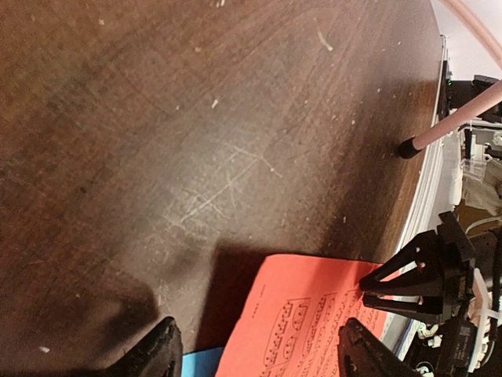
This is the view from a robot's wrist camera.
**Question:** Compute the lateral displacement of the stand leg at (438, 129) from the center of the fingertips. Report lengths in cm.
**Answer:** right 16.1 centimeters

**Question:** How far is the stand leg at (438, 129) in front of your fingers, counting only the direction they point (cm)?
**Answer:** approx. 14.2 centimeters

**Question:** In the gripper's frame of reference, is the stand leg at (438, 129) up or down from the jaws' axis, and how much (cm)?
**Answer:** up 6.2 centimeters

